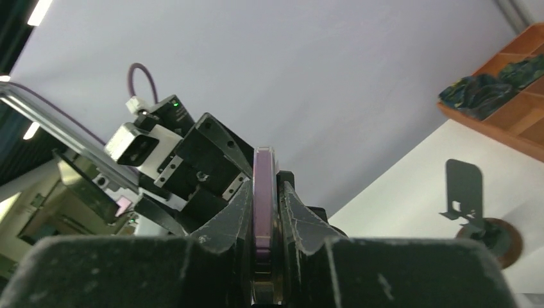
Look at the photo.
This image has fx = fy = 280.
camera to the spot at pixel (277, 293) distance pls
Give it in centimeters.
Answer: The camera is 11.4 cm from the spot at pixel (277, 293).
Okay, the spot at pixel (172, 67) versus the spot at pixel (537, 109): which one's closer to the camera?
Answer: The spot at pixel (537, 109), it seems.
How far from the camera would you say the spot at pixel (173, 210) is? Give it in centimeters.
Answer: 32.6 cm from the camera.
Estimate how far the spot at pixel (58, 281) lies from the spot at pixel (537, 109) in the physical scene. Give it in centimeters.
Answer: The distance is about 73.8 cm.
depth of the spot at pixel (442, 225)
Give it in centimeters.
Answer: About 52.5 cm from the camera.
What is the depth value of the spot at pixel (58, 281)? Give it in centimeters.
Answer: Close to 3.1 cm.
